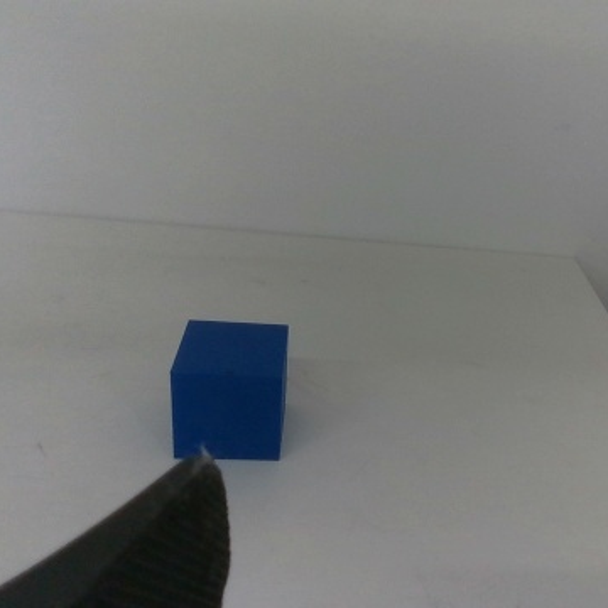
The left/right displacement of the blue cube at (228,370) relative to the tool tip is 4 inches to the left.
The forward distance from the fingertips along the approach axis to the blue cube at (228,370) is 9 inches.
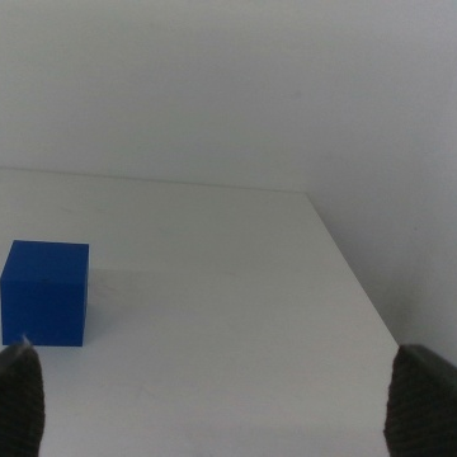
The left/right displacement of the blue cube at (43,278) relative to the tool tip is 4 inches to the left.
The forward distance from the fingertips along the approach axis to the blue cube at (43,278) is 9 inches.
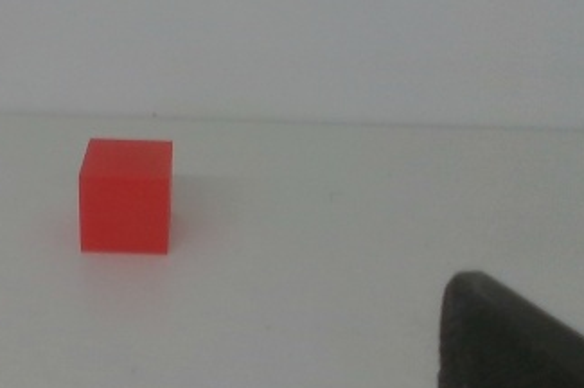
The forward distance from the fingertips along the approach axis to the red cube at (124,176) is 12 inches.
